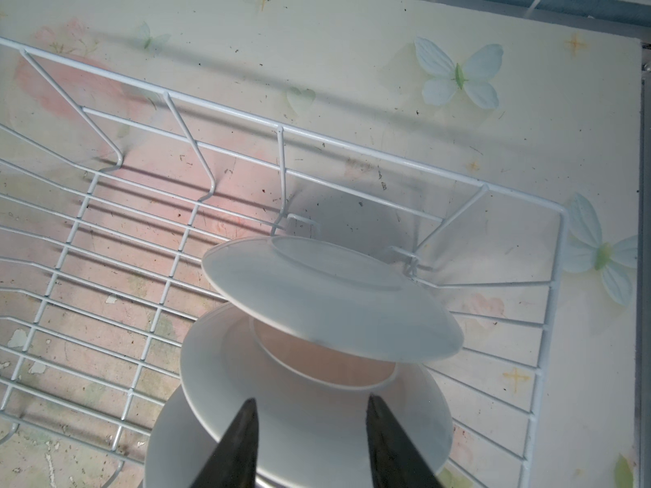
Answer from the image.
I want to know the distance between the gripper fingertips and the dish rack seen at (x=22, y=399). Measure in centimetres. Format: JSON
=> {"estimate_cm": 35.2}
